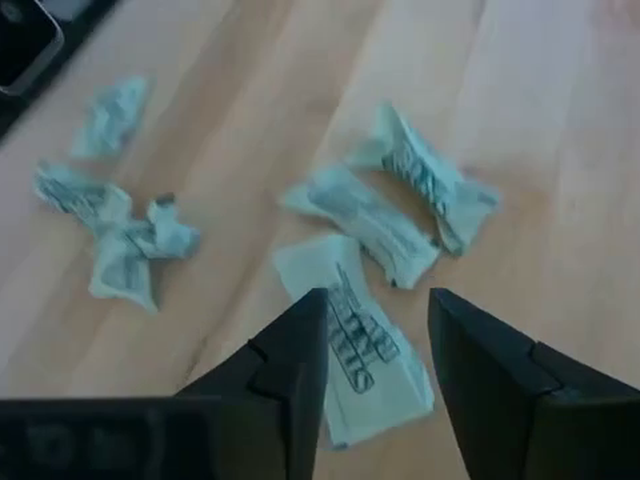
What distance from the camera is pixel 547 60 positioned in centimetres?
17.4

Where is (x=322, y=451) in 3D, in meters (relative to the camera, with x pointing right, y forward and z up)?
(0.001, 0.122, -0.059)

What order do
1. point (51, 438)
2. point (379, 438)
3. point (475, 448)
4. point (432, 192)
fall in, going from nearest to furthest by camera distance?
point (51, 438) → point (475, 448) → point (379, 438) → point (432, 192)

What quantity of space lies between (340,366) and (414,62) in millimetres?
132

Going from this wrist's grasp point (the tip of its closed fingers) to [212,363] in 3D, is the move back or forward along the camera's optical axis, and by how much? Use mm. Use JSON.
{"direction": "forward", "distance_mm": 30}

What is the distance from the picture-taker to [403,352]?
127 mm

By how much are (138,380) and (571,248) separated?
145 millimetres

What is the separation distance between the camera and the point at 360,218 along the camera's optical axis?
5.79 inches

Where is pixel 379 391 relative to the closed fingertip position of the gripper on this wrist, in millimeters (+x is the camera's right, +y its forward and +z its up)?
(0, 16, -25)

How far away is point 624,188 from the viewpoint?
0.143 metres

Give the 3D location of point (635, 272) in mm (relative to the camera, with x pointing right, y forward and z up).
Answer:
(99, 130, -10)

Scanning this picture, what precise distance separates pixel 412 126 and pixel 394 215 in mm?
45

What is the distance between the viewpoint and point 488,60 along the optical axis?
0.179 meters

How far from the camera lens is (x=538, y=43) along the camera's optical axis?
17.9 cm

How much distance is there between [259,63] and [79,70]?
0.294ft

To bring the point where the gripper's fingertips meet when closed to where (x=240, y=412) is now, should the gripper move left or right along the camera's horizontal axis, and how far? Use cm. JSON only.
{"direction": "left", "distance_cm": 2.5}

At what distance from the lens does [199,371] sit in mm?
138

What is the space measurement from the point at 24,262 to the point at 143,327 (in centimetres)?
5.9

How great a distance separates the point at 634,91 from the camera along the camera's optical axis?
0.161 meters

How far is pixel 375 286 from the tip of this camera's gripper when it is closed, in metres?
0.034

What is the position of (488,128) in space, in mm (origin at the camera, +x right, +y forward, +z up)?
(65, 163, 43)

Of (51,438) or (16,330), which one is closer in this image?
(51,438)

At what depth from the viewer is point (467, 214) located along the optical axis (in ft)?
0.466

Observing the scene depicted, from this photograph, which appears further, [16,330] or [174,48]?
[174,48]

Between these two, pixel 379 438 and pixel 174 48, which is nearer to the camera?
pixel 379 438

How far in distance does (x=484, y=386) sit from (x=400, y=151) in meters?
0.098

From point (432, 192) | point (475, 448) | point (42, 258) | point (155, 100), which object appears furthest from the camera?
point (155, 100)
